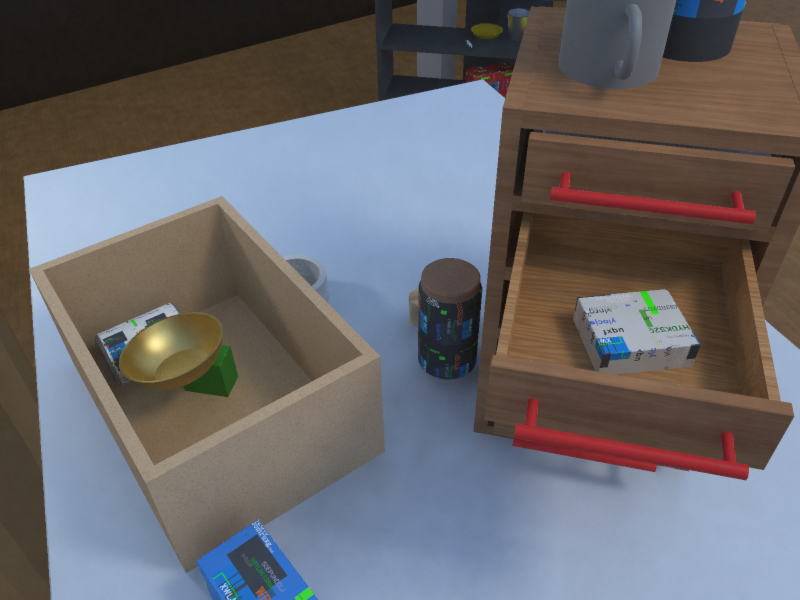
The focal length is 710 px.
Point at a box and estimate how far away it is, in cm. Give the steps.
Location: (635, 332)
Edge pixels: (581, 337), (689, 327)
Apparent size = sqrt((689 - 581)^2 + (337 - 327)^2) = 108 px
True size ≈ 8.9 cm
Distance from the camera = focal length * true size / apparent size = 710 * 8.9 / 108 = 58.5 cm
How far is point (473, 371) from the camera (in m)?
0.965
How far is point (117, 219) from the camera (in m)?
1.238
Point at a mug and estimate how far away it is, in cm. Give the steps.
Location: (607, 40)
Edge pixels: (561, 44), (665, 44)
Apparent size = 665 - 561 = 104 px
True size ≈ 8.6 cm
Distance from the camera = focal length * true size / apparent size = 710 * 8.6 / 104 = 58.7 cm
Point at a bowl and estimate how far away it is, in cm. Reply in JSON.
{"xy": [172, 351], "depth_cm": 90.5}
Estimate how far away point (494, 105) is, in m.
1.528
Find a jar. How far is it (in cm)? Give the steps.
Location: (449, 318)
Edge pixels: (450, 258), (450, 378)
Apparent size = 378 - 258 = 120 px
True size ≈ 16.2 cm
Distance from the camera = focal length * true size / apparent size = 710 * 16.2 / 120 = 95.8 cm
